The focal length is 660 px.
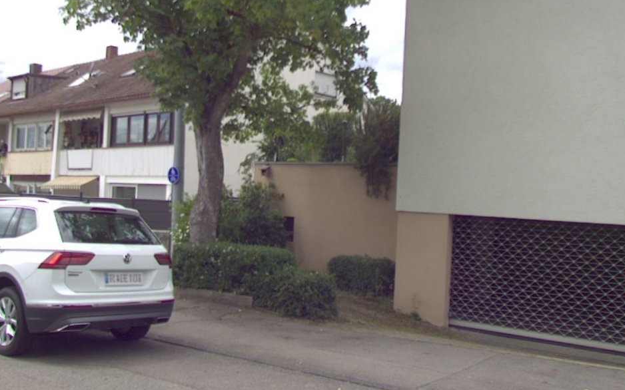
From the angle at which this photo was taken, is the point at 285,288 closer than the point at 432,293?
Yes

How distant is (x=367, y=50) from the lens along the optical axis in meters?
12.1

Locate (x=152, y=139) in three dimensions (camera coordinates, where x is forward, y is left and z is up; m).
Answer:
(23.97, 5.86, 2.00)

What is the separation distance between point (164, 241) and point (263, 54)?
489cm

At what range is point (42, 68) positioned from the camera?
1622 inches

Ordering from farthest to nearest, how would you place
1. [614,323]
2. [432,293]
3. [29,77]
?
[29,77]
[614,323]
[432,293]

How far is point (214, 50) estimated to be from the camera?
1007 cm

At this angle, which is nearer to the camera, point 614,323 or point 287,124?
point 614,323

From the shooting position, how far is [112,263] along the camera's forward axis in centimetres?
659

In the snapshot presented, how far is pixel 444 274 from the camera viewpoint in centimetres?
1298

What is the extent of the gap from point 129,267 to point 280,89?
8341 mm

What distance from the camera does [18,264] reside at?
6375 mm

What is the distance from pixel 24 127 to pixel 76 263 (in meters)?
28.3

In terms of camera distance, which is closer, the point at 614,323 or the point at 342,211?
the point at 614,323

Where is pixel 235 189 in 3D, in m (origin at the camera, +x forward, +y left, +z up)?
(24.83, 2.89, 0.20)

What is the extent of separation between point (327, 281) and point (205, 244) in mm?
2136

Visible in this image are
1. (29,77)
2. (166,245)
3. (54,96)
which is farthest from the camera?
(29,77)

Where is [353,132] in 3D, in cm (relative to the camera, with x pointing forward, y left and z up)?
(1518, -90, 137)

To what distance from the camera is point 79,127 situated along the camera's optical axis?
2892 cm

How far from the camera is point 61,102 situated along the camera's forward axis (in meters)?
27.4

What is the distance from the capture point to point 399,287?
13.5m

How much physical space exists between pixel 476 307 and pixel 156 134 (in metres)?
17.0

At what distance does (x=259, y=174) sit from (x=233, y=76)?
5.87 m
